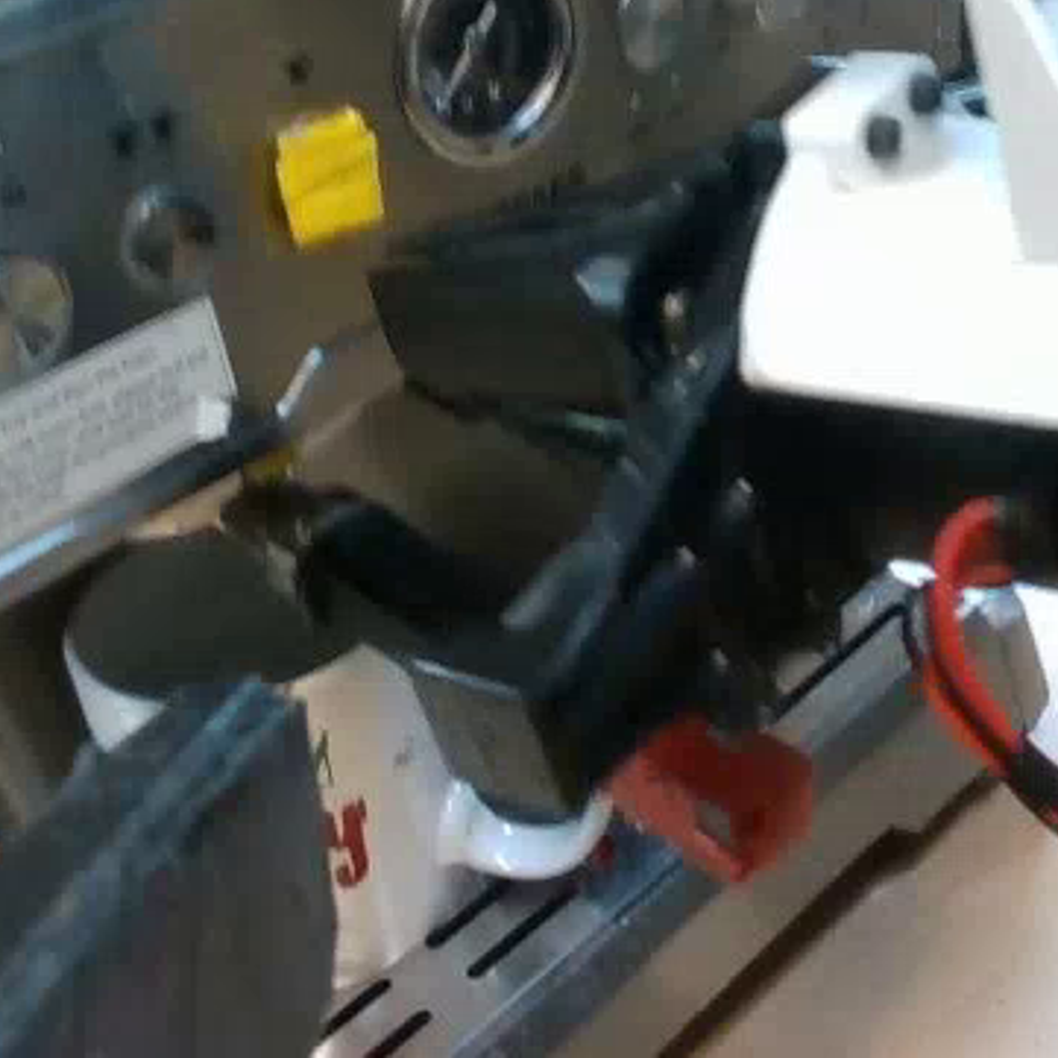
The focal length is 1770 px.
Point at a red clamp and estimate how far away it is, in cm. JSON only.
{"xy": [734, 801], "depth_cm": 29.1}
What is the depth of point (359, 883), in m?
0.42
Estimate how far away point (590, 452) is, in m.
0.28
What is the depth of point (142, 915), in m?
0.09
